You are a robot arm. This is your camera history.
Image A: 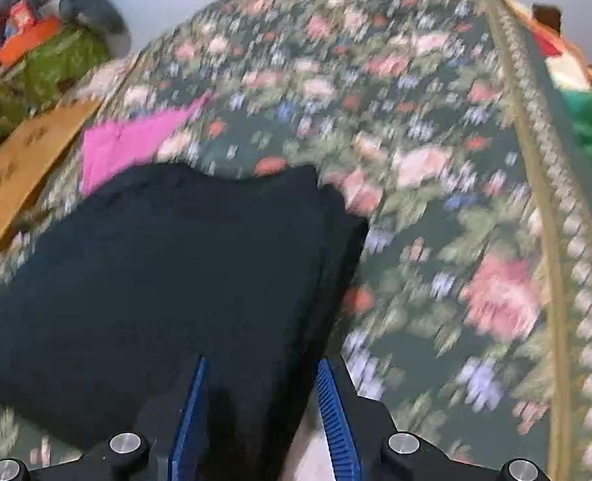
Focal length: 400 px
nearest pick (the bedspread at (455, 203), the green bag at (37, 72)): The bedspread
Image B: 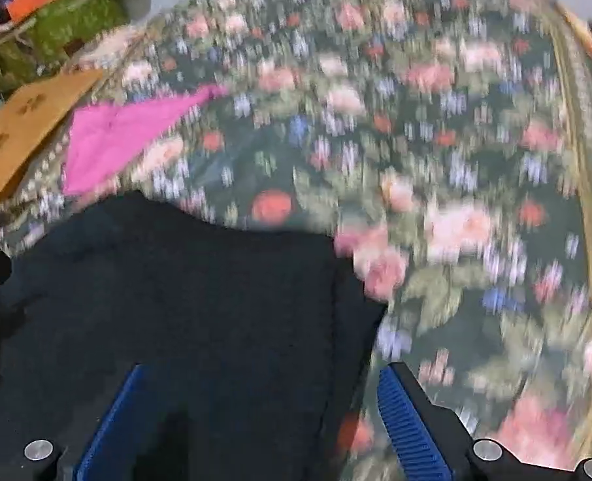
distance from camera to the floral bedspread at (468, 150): 32.7 centimeters
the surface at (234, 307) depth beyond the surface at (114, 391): 11.7 centimeters
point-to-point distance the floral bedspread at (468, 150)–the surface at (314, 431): 27.4 centimeters
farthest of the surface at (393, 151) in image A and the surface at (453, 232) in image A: The surface at (393, 151) in image A
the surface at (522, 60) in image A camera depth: 40.6 centimeters
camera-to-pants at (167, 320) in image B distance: 18.7 centimeters
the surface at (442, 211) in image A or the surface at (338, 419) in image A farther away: The surface at (442, 211) in image A
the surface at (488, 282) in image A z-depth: 22.4 centimeters
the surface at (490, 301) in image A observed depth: 21.4 centimeters
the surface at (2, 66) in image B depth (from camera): 132.1 centimeters
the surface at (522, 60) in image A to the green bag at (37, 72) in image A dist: 162.9 centimeters
